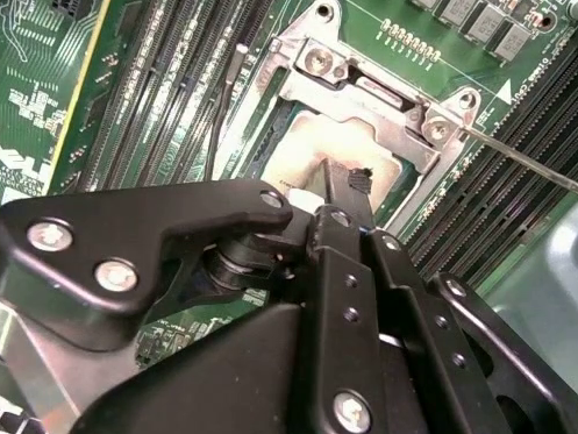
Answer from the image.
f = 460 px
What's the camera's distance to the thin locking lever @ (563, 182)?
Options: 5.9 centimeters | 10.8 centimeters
10.8 centimeters
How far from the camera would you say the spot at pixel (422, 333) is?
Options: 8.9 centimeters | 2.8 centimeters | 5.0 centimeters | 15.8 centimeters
8.9 centimeters
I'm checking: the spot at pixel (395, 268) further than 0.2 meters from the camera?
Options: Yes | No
No
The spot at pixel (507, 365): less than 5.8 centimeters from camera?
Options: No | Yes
No
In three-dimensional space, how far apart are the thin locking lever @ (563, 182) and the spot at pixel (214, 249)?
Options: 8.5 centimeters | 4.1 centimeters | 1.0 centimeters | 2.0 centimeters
8.5 centimeters
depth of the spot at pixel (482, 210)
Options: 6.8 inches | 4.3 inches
6.8 inches
